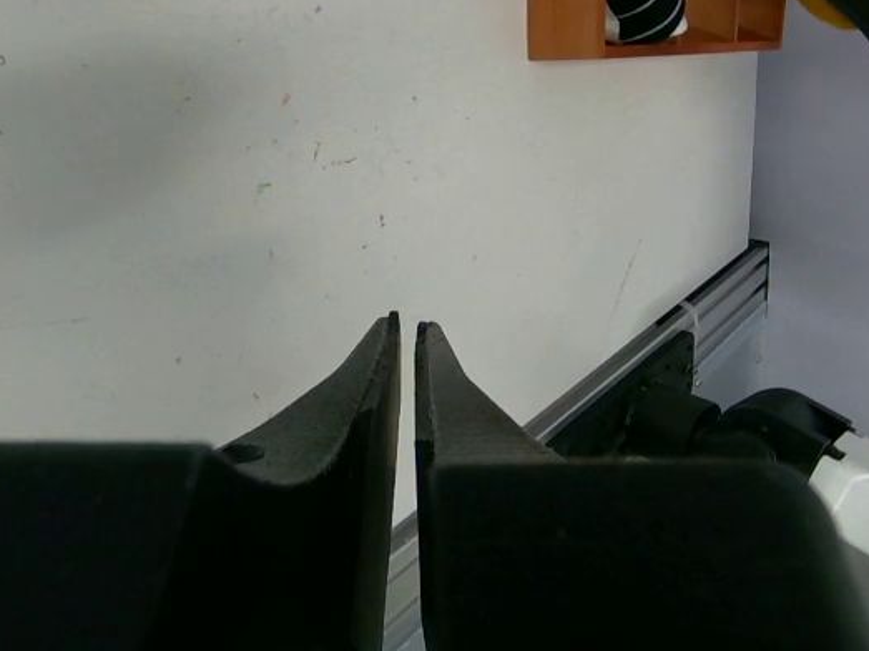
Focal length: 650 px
How much more forward travel do the fingers need to be level with the sock at (645, 2)?
Around 26.8 cm.

